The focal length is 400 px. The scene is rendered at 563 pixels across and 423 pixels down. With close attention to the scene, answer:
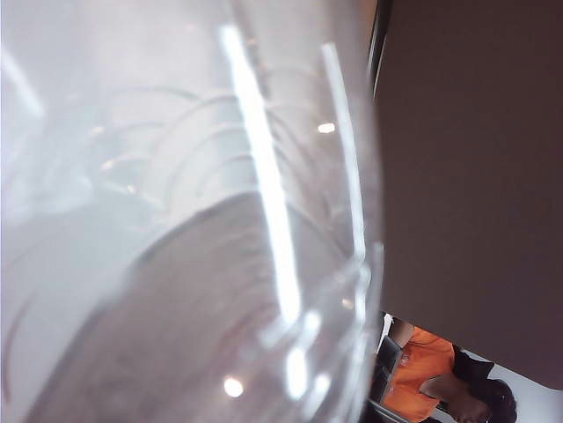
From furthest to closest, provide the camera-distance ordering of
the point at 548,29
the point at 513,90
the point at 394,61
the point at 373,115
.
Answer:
the point at 373,115, the point at 394,61, the point at 513,90, the point at 548,29

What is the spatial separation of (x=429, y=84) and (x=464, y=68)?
0.129ft

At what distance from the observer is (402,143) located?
0.497 m

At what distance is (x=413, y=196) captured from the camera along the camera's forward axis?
51.2 cm

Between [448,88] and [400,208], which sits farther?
[400,208]

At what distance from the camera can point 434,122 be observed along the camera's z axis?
1.532 ft

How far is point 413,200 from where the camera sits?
51.4 centimetres

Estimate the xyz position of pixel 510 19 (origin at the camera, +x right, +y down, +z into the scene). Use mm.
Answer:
(220, -186, 393)

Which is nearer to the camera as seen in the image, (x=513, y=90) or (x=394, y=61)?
(x=513, y=90)

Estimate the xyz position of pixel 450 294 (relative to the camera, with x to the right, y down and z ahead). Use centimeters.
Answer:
(21.6, 11.1, 52.9)

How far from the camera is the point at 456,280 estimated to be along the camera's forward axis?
0.518m

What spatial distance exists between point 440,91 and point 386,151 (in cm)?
9.5

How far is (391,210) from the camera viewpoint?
53.7cm

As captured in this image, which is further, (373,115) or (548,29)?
(373,115)

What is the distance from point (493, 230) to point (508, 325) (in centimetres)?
12.8

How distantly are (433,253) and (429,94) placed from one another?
0.200 metres

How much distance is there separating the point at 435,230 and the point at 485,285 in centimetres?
9.0

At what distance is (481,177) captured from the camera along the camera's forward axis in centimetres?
45.8

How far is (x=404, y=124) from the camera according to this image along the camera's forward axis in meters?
0.488

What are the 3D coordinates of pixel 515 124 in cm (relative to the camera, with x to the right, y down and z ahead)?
(23.9, -8.9, 42.1)

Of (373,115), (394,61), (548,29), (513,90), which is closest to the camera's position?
(548,29)

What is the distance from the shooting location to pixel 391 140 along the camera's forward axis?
504mm

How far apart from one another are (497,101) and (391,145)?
4.94 inches
